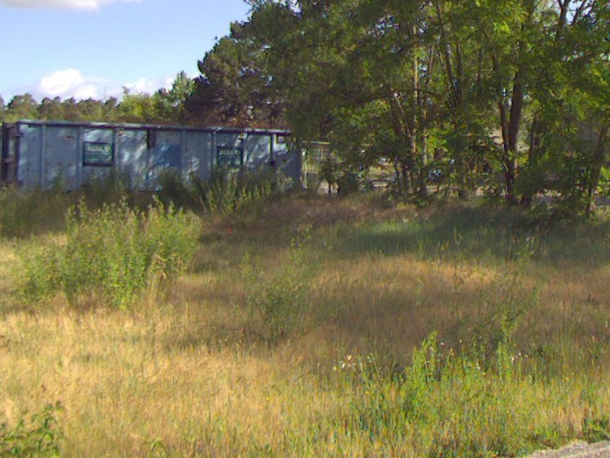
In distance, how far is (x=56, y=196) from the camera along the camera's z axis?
16.0 metres

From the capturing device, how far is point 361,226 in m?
12.3

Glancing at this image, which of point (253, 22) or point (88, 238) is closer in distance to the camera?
point (88, 238)

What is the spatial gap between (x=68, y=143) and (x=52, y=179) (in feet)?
6.20

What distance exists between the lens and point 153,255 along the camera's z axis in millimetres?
7813

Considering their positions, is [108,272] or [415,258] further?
[415,258]

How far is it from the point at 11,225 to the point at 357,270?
19.6ft

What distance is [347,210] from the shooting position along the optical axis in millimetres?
14620

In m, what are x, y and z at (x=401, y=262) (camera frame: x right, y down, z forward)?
(1.19, 0.39, 10.29)

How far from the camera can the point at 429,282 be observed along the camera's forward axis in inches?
361

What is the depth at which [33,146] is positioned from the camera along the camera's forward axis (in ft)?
56.5

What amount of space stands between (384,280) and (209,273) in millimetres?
2068

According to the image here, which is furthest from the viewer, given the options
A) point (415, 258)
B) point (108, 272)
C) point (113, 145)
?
point (113, 145)

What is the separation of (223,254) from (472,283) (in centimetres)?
343

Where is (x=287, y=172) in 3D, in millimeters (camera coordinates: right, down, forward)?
(-399, -1308, 20127)

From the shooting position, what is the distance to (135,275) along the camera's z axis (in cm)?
777

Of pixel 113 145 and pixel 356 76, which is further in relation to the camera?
pixel 113 145

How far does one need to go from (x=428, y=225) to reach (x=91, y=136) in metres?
8.44

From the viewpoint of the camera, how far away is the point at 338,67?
552 inches

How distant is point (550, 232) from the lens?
1172 cm

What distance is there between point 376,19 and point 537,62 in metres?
2.70

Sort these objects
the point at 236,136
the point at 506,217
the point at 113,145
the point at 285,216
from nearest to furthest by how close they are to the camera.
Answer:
the point at 506,217 < the point at 285,216 < the point at 113,145 < the point at 236,136

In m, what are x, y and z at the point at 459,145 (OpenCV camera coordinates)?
(2.62, -1.35, 13.89)
